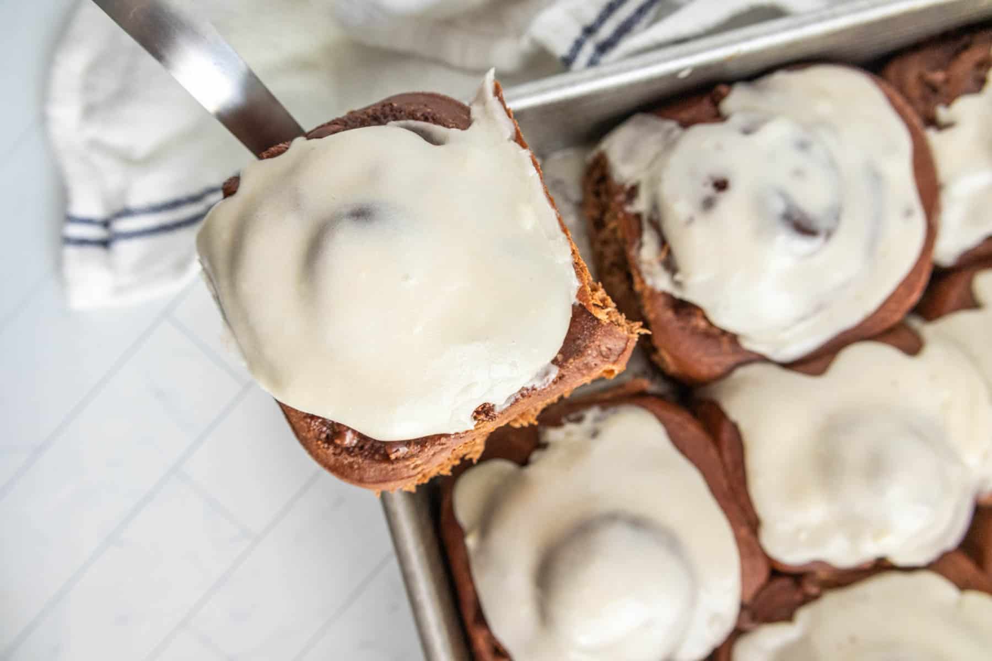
Say the depth of the cinnamon roll at pixel x=406, y=286.
I'd estimate 18.7 centimeters.
Tell me the distance between the camera and the spot at x=260, y=303.
Estimated at 18.9 centimeters.
please estimate depth for the spot at x=881, y=562
27.5 centimeters, roughly.
What distance separates the spot at x=833, y=498 from the camera?
The spot at x=833, y=498 sits about 26.2 centimeters away.
please estimate depth for the spot at x=392, y=461
Maybe 20.4 centimeters.
Between the cinnamon roll at pixel x=406, y=286 and the spot at x=881, y=562, how far is it?
17.7 centimeters
If you stretched a string from the spot at x=833, y=498 straight to the spot at x=260, y=303, how long would it be?
It comes to 16.9 centimeters.
